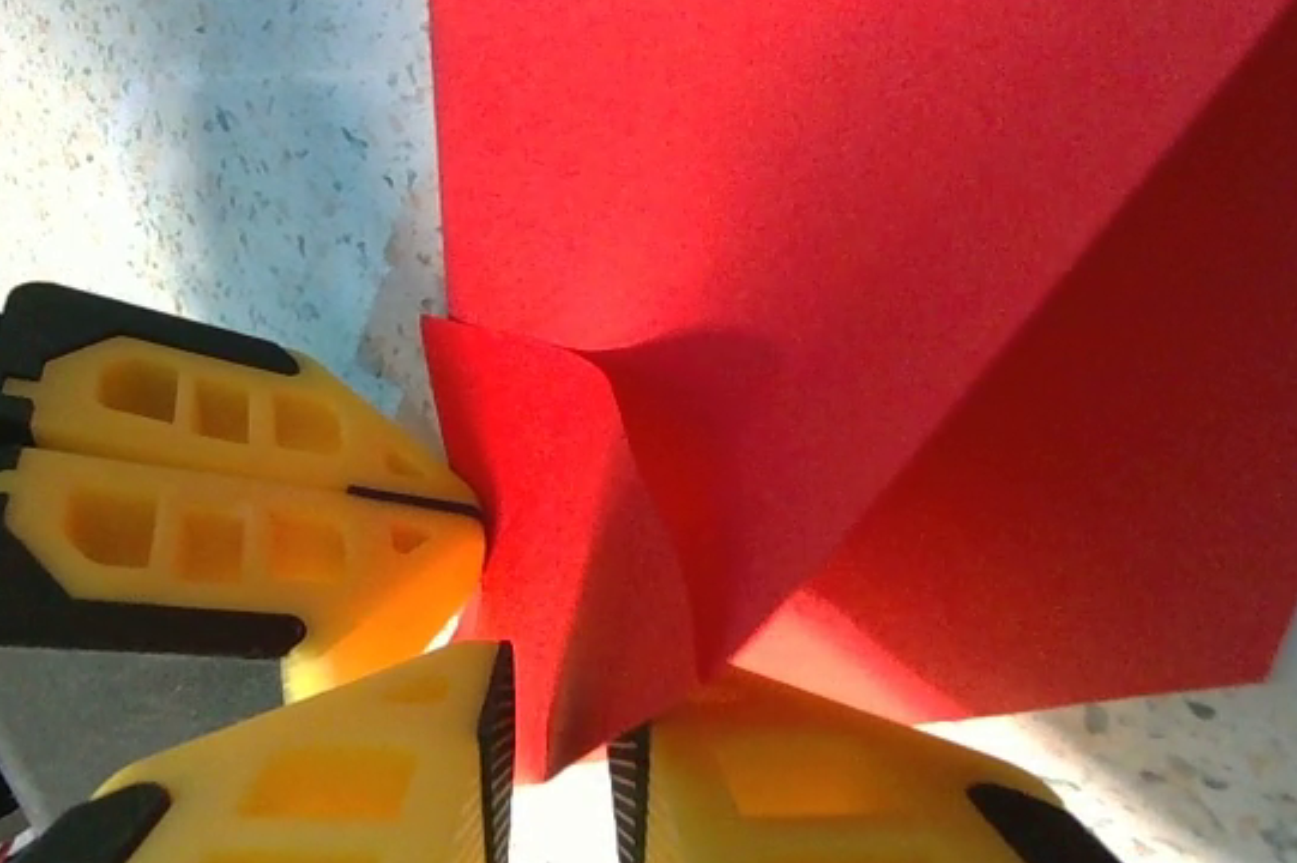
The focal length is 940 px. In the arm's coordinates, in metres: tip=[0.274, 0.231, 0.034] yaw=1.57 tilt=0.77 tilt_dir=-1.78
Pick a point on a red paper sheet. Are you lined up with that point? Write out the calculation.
Red paper sheet: pixel (818, 46)
Where the gripper would land, going straight down: (637, 633)
Error right in the picture ≈ 0.009 m
Error up in the picture ≈ 0.061 m
Picture right, in the arm's axes = (cos(yaw), sin(yaw)) = (cos(1.57), sin(1.57)) = (0.001, 1.000)
Picture up, in the arm's axes = (-sin(yaw), cos(yaw)) = (-1.000, 0.001)
Move = error right * picture right + error up * picture up = 0.009 * (0.001, 1.000) + 0.061 * (-1.000, 0.001) = (-0.061, 0.009) m
Goal = tip + move = (0.274, 0.231) + (-0.061, 0.009) = (0.213, 0.240) m
Distance to move = sqrt((-0.061)^2 + 0.009^2) = 0.062 m
Lined up (within 0.02 m)? 0.062 >= 0.02, so no
